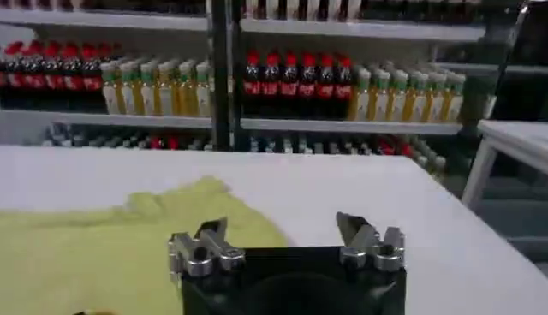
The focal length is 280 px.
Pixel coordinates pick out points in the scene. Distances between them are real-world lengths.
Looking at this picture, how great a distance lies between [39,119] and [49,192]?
85.3cm

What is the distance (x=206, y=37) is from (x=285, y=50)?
0.355 meters

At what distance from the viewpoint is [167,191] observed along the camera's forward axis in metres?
0.472

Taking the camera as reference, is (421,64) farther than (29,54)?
Yes

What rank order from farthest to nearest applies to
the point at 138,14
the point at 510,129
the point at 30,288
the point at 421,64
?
the point at 421,64
the point at 138,14
the point at 510,129
the point at 30,288

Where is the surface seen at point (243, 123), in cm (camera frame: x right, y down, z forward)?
(-13.0, -15.0, 108.5)

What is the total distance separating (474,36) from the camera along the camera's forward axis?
3.354 ft

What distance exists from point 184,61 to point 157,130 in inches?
13.67

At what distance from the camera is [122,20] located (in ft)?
3.220

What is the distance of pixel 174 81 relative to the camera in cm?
109.0

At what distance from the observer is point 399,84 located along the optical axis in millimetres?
1070

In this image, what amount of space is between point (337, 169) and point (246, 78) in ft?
2.094

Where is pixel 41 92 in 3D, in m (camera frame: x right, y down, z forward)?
(-0.910, -0.270, 1.082)

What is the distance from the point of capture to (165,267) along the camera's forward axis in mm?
316

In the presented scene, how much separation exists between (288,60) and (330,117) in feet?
0.900

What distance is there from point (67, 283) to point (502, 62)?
126.1 cm

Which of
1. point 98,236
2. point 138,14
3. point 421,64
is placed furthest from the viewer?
point 421,64

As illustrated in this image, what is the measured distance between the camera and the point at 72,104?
1.107 meters

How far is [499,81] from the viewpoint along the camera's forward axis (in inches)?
38.12

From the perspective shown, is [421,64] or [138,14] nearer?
[138,14]

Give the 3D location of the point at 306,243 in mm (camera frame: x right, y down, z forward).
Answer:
(38, 105, 369)

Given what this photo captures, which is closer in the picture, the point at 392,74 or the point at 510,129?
the point at 510,129

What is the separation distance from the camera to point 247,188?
49.3cm
